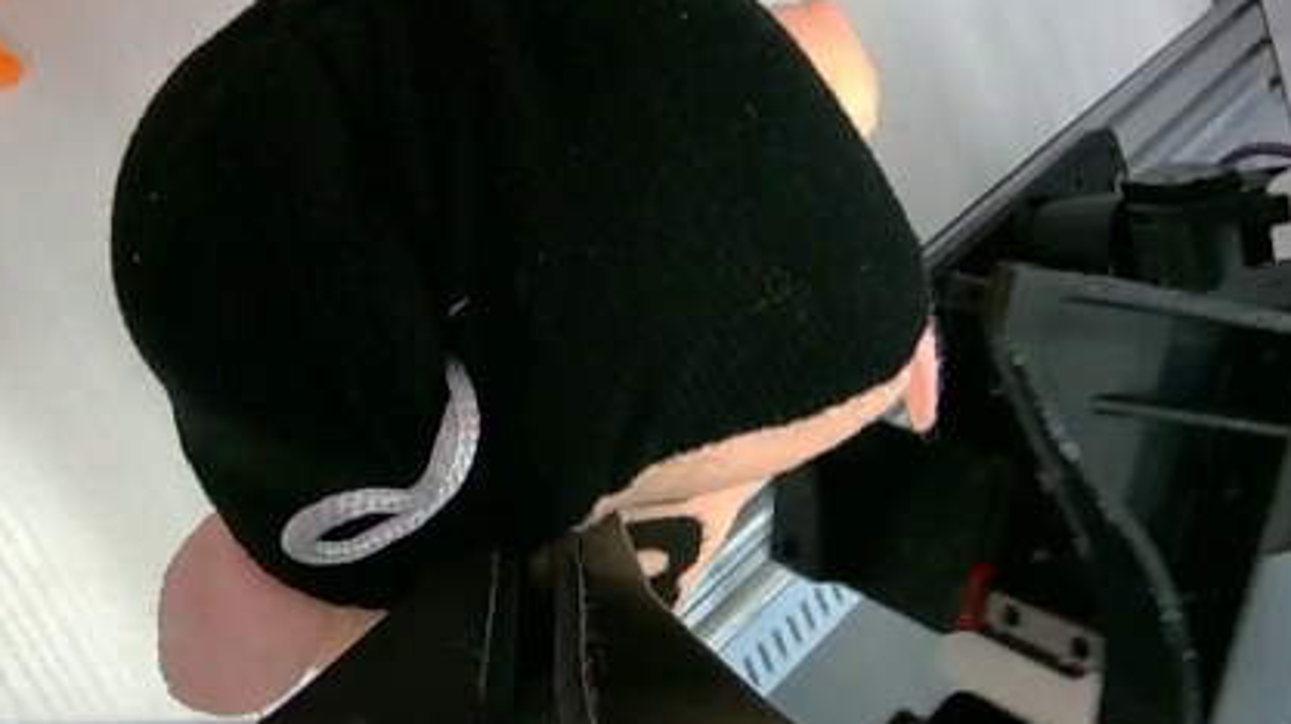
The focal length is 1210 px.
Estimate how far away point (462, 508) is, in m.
0.123
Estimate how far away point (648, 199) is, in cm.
12.4
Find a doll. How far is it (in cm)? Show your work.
Pixel: (518, 242)
Endpoints: (141, 349), (871, 157)
Apparent span = √((871 − 141)² + (349 − 157)²) = 755 px
Real span ≈ 8.2 cm
Distance = focal length × real span ÷ apparent span = 1210 × 8.2 ÷ 755 = 13.1 cm
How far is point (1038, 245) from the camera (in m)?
0.650
